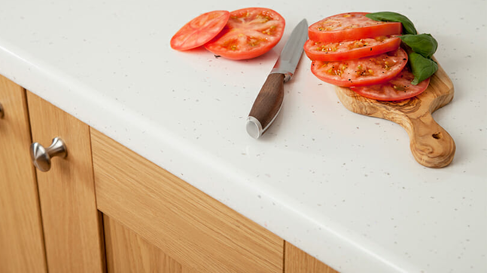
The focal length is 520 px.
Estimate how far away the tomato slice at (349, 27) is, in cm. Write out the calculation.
Opposite edges: (307, 33), (399, 22)
Real size ≈ 9.2 cm
Size in pixels = √((399 - 307)² + (33 - 22)²) = 93 px
Distance = focal length × real size / size in pixels = 520 × 9.2 / 93 = 51.4 cm
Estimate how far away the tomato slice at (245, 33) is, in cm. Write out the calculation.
Opposite edges: (205, 44), (276, 44)
Real size ≈ 8.0 cm
Size in pixels = 276 - 205 = 71 px
Distance = focal length × real size / size in pixels = 520 × 8.0 / 71 = 58.6 cm
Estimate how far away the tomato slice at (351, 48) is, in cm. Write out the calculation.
Opposite edges: (304, 50), (398, 47)
Real size ≈ 9.1 cm
Size in pixels = √((398 - 304)² + (50 - 47)²) = 94 px
Distance = focal length × real size / size in pixels = 520 × 9.1 / 94 = 50.3 cm
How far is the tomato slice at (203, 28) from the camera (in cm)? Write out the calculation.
Opposite edges: (172, 49), (228, 12)
Real size ≈ 7.7 cm
Size in pixels = √((228 - 172)² + (49 - 12)²) = 67 px
Distance = focal length × real size / size in pixels = 520 × 7.7 / 67 = 59.8 cm
